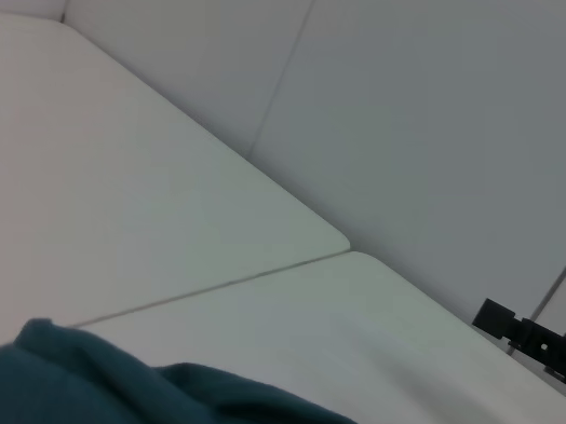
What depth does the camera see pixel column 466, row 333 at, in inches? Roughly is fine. 25 inches or so.
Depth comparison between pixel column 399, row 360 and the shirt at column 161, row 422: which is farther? Pixel column 399, row 360 lies farther out.
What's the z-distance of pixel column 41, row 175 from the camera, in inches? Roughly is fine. I'd estimate 22 inches.
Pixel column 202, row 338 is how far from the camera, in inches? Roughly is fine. Estimated at 18 inches.
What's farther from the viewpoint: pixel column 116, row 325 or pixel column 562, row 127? I'd go with pixel column 562, row 127.
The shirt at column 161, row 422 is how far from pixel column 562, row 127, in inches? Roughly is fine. My estimate is 17 inches.
